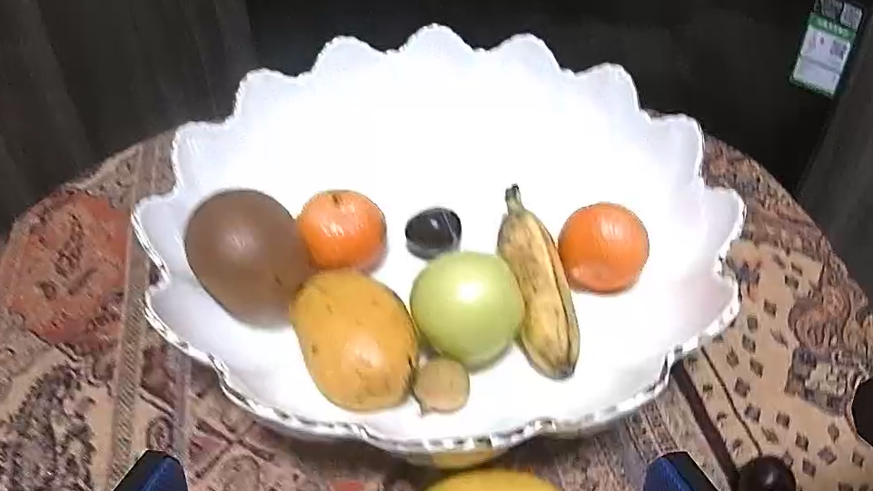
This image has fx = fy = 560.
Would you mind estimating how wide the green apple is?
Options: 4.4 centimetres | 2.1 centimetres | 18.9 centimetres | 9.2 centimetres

4.4 centimetres

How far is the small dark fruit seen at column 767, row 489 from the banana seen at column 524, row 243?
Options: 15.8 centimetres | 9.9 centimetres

15.8 centimetres

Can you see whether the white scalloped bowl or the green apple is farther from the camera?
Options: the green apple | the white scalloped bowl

the white scalloped bowl

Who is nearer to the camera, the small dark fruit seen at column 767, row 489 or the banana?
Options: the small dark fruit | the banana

the small dark fruit

